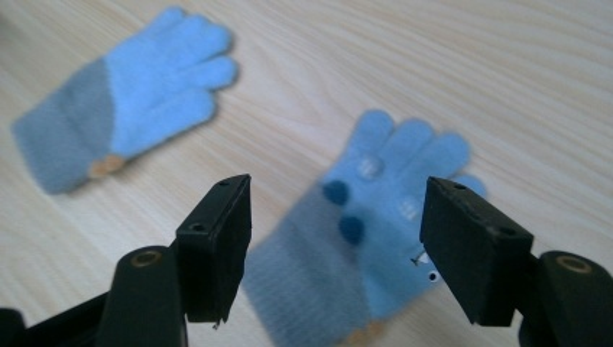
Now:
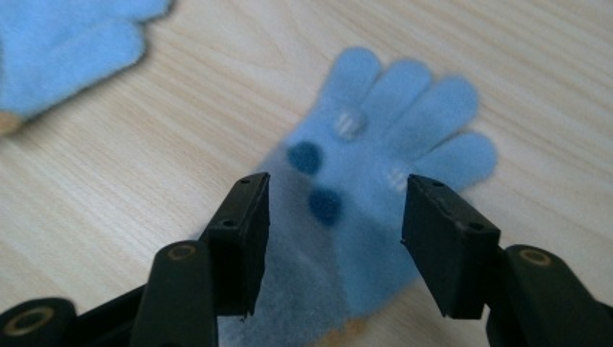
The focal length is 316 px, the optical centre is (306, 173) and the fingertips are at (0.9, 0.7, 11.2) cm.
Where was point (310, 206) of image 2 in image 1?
[340, 229]
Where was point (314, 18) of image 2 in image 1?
[342, 87]
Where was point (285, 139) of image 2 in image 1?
[320, 178]
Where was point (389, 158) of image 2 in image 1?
[401, 194]
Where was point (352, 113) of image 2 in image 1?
[371, 159]
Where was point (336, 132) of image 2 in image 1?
[360, 173]
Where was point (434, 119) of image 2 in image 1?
[435, 164]
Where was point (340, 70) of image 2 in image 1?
[362, 126]
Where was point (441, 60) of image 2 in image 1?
[441, 119]
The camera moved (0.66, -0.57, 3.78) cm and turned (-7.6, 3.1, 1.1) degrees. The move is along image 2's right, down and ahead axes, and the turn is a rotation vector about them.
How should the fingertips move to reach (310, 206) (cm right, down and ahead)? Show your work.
Match in image 1: (340, 229)
Lens distortion: small
Corrected for the turn = (340, 229) rotated by (7.6, -3.1, -1.1) degrees = (323, 186)
Parallax in y = 186 − 206 = -20 px
Pixels from centre = 186 − 173 = 13 px
Depth = (focal length × move down − pixels from centre × move ahead) / parallax = (316 × (-0.57) − 13 × 3.78) / (-20) = (-180.12 − 49.14) / (-20) = -229.26 / (-20) = 11.5 cm
Right of the camera = (x − centre x) × depth / focal length = (310 − 306) × 11.5 / 316 = 0.1 cm
Down from the camera = (y − centre y) × depth / focal length = (206 − 173) × 11.5 / 316 = 1.2 cm
Offset = (right, down, depth) − fingertips = (0.1, 1.2, 11.5) − (0.9, 0.7, 11.2) = (-0.8, 0.5, 0.3) cm
Would the fingertips close on that exact spot? yes
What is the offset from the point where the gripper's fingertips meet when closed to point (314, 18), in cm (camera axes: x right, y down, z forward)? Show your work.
Match in image 1: (342, 87)
Lens distortion: small
Corrected for the turn = (342, 87) rotated by (7.6, -3.1, -1.1) degrees = (324, 40)
Parallax in y = 40 − 18 = 22 px
Pixels from centre = 40 − 173 = -133 px
Depth = (focal length × move down − pixels from centre × move ahead) / parallax = (316 × (-0.57) − (-133) × 3.78) / 22 = (-180.12 − (-502.74)) / 22 = 322.62 / 22 = 14.7 cm
Right of the camera = (x − centre x) × depth / focal length = (314 − 306) × 14.7 / 316 = 0.4 cm
Down from the camera = (y − centre y) × depth / focal length = (18 − 173) × 14.7 / 316 = -7.2 cm
Offset = (right, down, depth) − fingertips = (0.4, -7.2, 14.7) − (0.9, 0.7, 11.2) = (-0.5, -7.9, 3.5) cm
Would the fingertips close on that exact spot? no
